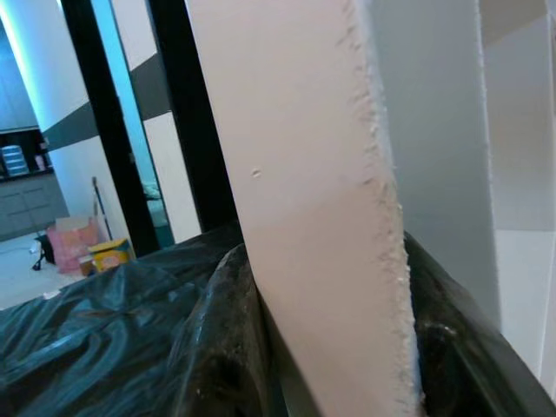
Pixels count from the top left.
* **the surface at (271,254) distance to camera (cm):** 7.0
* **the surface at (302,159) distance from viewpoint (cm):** 6.1
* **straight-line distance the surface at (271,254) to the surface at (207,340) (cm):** 2.0
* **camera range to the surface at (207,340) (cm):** 6.0
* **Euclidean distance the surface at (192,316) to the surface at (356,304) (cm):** 3.1
